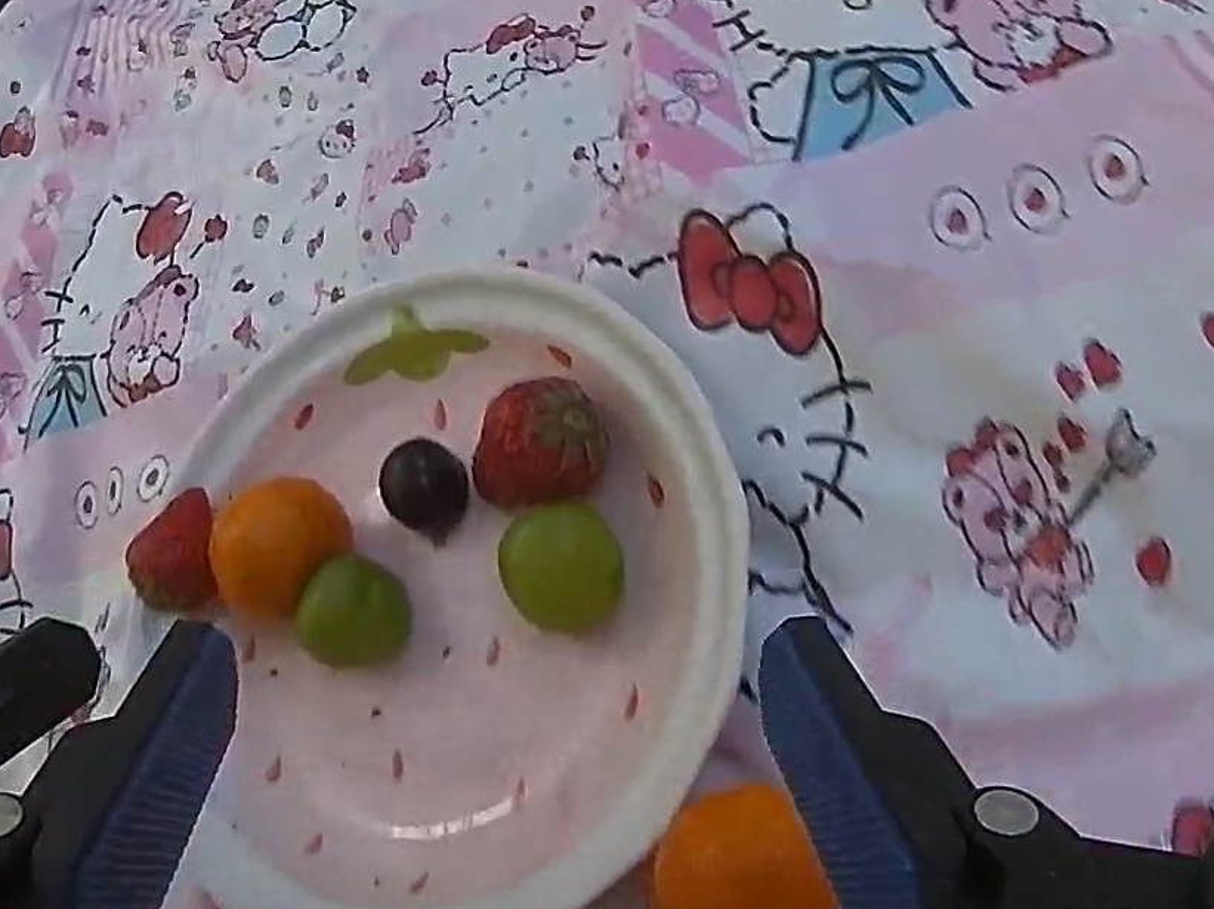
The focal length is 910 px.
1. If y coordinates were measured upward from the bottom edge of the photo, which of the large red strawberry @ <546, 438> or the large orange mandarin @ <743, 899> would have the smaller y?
the large orange mandarin
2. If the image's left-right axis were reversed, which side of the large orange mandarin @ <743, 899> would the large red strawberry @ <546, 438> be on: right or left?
right
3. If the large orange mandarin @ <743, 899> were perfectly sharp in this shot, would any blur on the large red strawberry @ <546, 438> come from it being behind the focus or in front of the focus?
behind the focus
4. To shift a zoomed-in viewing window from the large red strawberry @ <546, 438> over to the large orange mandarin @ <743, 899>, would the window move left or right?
right
